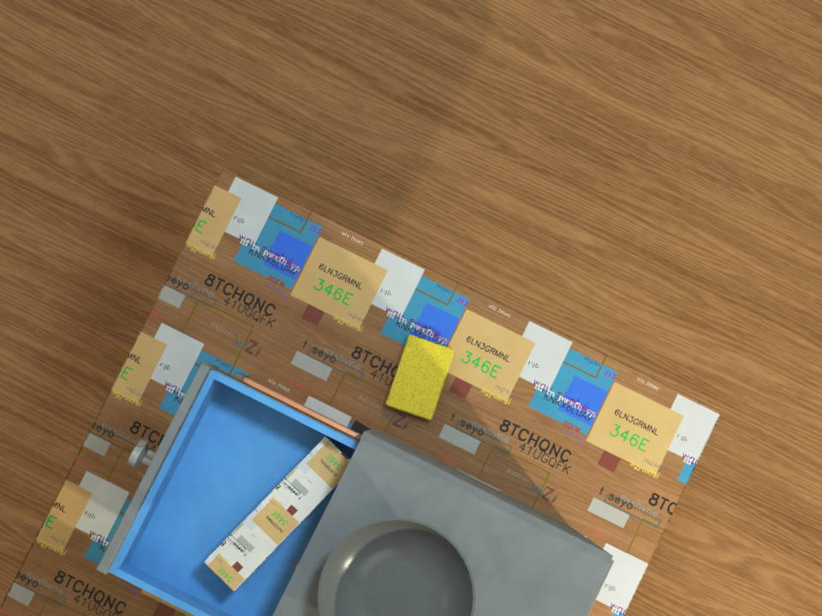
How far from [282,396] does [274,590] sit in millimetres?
388

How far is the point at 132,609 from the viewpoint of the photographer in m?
2.201

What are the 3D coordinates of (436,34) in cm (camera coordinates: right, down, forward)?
(4.8, -52.3, 296.5)

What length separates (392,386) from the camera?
2.199 metres

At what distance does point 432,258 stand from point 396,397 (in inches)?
30.39

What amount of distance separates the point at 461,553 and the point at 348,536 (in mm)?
124

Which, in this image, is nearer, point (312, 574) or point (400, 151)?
point (312, 574)

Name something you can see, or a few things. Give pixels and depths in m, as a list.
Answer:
- box (279, 514): 1.788 m

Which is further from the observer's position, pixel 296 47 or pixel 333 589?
pixel 296 47

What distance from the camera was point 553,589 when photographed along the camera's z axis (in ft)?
5.676

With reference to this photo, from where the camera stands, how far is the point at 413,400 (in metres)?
2.197

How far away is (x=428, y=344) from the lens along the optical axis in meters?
2.202

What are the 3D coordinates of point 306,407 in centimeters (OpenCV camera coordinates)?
(-14.6, 14.0, 218.2)

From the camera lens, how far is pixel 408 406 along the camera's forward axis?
7.205 ft

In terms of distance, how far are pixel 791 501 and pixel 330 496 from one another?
4.433 feet

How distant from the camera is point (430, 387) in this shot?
219.8 cm

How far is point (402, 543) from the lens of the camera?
67.87 inches
